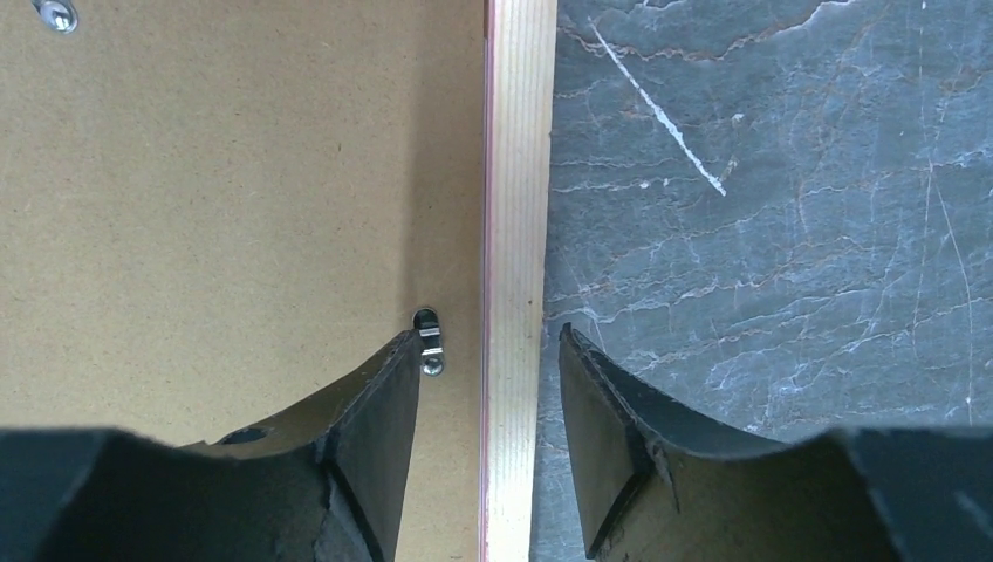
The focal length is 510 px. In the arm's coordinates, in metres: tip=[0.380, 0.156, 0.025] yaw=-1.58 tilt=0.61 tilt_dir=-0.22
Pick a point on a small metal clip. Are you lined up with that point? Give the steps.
Small metal clip: pixel (425, 316)
Spot straight below the gripper: (485, 329)
Error right in the image ≈ -0.018 m
Error up in the image ≈ 0.002 m
Image right, in the arm's axes = (cos(yaw), sin(yaw)) = (cos(-1.58), sin(-1.58)) = (-0.009, -1.000)
Image up, in the arm's axes = (-sin(yaw), cos(yaw)) = (1.000, -0.009)
Move = error right × image right + error up × image up = -0.018 × (-0.009, -1.000) + 0.002 × (1.000, -0.009) = (0.002, 0.018) m
Target = tip + move = (0.380, 0.156) + (0.002, 0.018) = (0.382, 0.174) m
Length of the move = √(0.002² + 0.018²) = 0.018 m
Lined up (within 0.02 m)? 0.018 < 0.02, so yes
